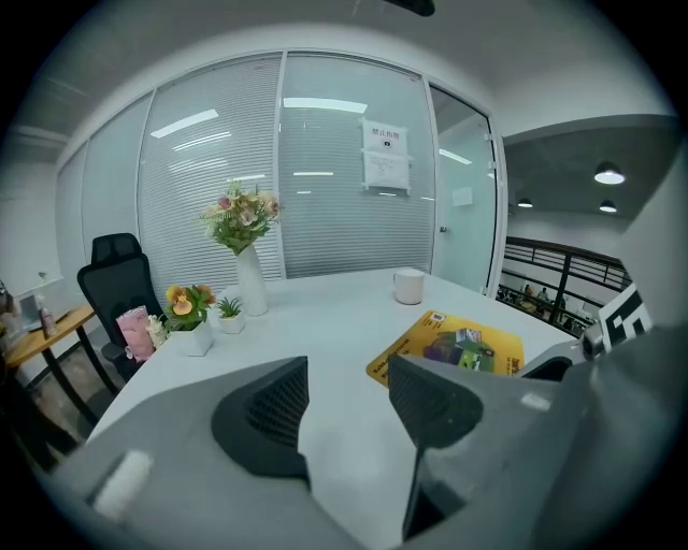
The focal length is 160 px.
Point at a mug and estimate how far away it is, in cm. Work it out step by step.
Location: (407, 286)
Edge pixels: (393, 286), (424, 286)
Size in the image = 424 - 393 = 31 px
Real size: about 8.9 cm
Distance from the camera = focal length * real size / size in the image = 160 * 8.9 / 31 = 45.9 cm
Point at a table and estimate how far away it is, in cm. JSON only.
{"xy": [323, 312], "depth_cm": 44.6}
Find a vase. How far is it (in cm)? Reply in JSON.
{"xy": [251, 281], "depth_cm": 39.4}
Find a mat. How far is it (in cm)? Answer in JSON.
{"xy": [452, 346], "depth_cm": 27.2}
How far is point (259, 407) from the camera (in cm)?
4.8
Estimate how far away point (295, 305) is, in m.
0.488
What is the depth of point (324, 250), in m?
0.965
